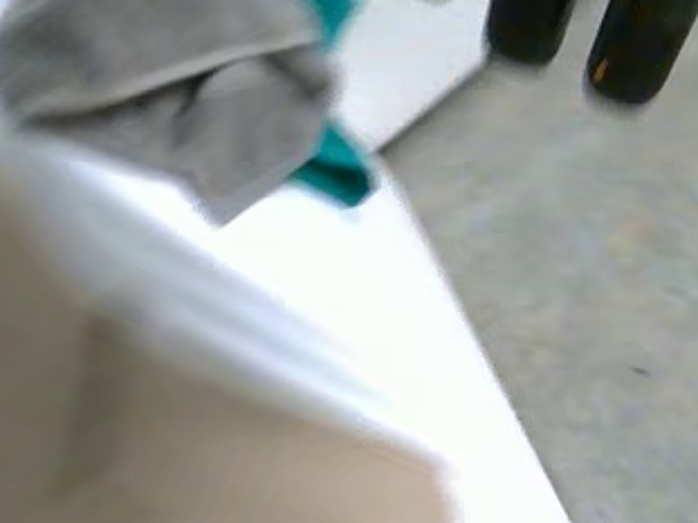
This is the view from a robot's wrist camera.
the point at column 582, row 126 range from camera: 80.0 centimeters
depth reading for the point at column 546, row 405: 70.9 centimeters
the point at column 227, row 306 observed depth: 40.4 centimeters
d(the point at column 566, row 171, the point at column 227, row 306): 46.7 centimeters
the point at column 566, row 171 depth value: 79.0 centimeters
the point at column 649, row 198 depth value: 73.1 centimeters
range to the point at column 676, row 411: 64.7 centimeters
camera-to-point at column 550, row 331 distance: 73.3 centimeters
